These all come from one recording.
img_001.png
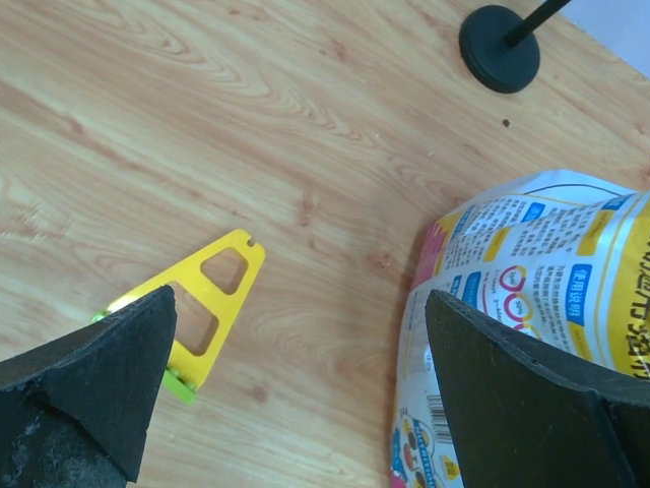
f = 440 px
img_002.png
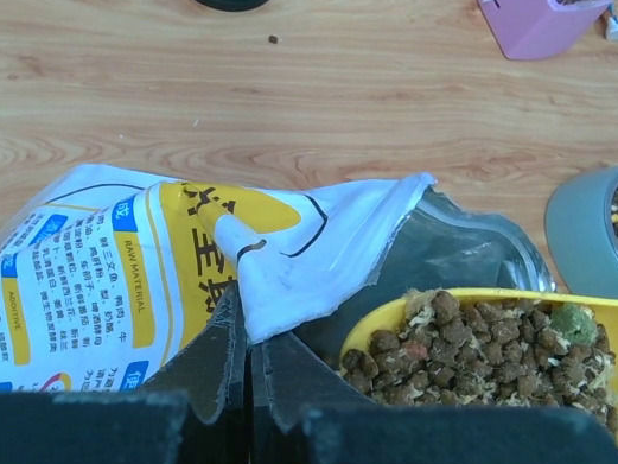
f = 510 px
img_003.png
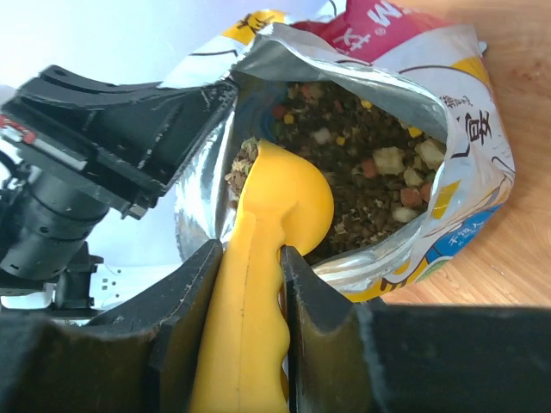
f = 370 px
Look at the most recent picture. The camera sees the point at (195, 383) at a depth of 8.4 cm.
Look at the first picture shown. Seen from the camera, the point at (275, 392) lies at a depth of 37.4 cm.
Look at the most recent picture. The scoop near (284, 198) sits 17.3 cm from the camera.
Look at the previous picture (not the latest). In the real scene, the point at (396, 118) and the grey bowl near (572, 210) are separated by 17.9 cm, point to point.
